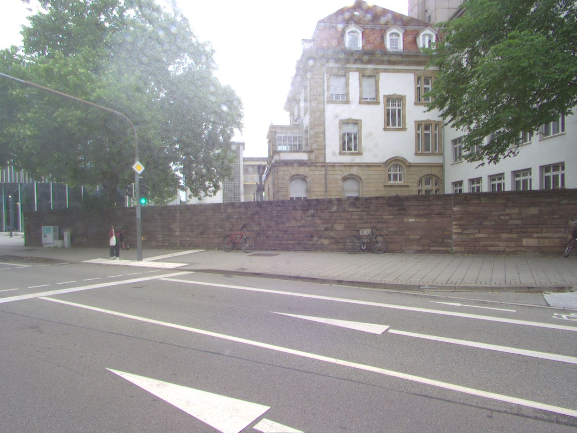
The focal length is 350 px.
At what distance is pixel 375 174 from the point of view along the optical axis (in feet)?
103

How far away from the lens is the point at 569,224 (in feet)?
40.8

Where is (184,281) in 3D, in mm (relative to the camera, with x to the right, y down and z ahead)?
(-2826, 1698, 9486)

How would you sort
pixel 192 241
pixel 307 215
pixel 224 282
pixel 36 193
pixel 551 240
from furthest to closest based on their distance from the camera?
pixel 36 193
pixel 192 241
pixel 307 215
pixel 551 240
pixel 224 282

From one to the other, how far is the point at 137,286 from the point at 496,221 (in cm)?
1232

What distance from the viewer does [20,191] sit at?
5821 cm

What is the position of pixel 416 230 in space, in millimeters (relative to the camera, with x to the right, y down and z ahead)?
(5081, 524, 14186)

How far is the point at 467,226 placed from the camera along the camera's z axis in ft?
44.4

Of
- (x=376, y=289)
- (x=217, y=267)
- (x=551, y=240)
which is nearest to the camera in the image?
(x=376, y=289)

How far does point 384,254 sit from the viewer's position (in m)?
14.1

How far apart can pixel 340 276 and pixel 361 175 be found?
22791 mm

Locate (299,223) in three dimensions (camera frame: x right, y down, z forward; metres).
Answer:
(0.49, 0.30, 15.97)

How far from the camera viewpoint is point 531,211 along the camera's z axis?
12.8 meters

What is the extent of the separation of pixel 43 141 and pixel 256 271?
13.3 meters

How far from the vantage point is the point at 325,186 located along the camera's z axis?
30.9 metres

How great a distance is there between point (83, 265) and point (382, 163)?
2471 centimetres

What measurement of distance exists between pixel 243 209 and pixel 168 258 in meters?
4.12

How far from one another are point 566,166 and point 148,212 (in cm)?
2325

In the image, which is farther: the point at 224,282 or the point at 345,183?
the point at 345,183

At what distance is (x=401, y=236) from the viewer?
47.1 ft

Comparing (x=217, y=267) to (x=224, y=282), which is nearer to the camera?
(x=224, y=282)

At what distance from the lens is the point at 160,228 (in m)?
19.1

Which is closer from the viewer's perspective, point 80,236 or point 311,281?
point 311,281
